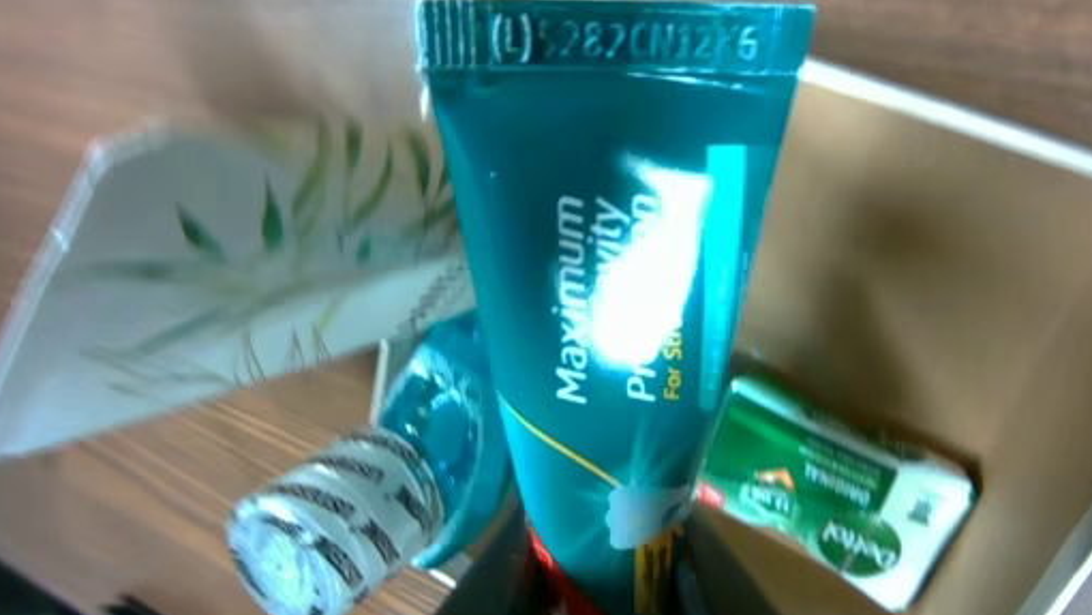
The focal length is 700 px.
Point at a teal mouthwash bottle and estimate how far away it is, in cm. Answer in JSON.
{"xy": [386, 502], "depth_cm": 14.6}
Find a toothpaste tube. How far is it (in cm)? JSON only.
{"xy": [611, 103], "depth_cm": 5.6}
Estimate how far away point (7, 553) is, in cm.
59.3
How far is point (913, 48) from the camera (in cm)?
22.2
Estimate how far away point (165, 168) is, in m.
0.070
